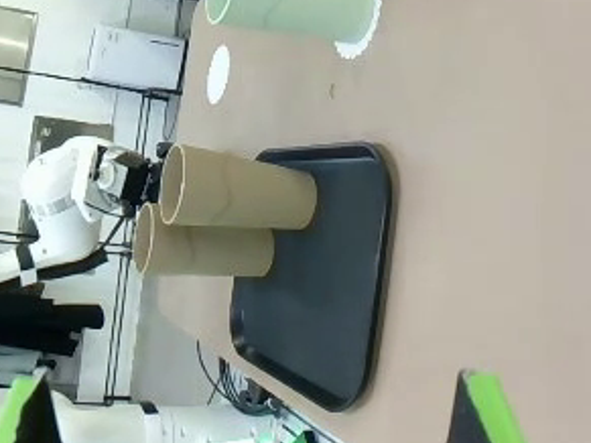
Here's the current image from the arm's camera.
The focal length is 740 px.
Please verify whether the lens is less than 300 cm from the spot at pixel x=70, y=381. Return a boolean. false
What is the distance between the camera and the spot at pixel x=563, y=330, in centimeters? 46.8 cm
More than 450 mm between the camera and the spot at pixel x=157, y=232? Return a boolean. true
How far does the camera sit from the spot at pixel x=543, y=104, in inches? 19.9 in
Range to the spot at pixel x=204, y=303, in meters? 1.105 m
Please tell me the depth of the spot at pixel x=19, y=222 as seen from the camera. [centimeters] 433.0 cm
